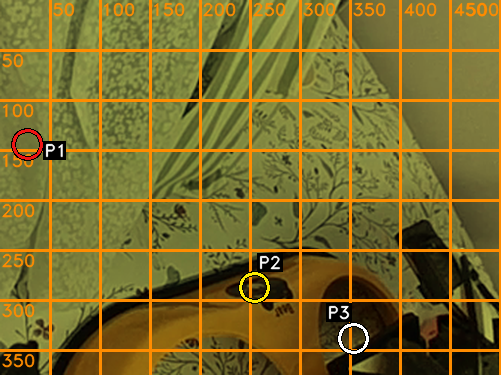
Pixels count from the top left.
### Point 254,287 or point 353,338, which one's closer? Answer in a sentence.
That would be point 254,287.

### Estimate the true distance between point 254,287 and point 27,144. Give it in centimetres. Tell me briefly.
Straight line: 21.3 cm.

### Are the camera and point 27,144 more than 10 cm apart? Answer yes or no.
Yes.

